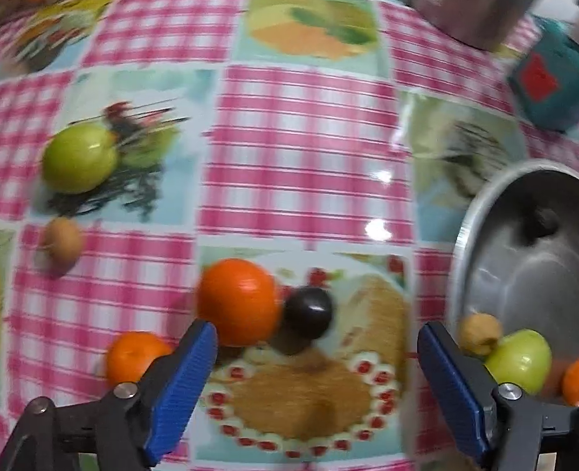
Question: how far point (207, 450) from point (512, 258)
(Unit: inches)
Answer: 9 inches

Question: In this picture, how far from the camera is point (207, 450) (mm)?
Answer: 139 millimetres

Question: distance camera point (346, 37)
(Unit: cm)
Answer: 23 centimetres

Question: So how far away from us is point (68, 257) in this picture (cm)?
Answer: 14 centimetres

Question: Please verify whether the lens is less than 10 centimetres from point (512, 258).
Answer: No

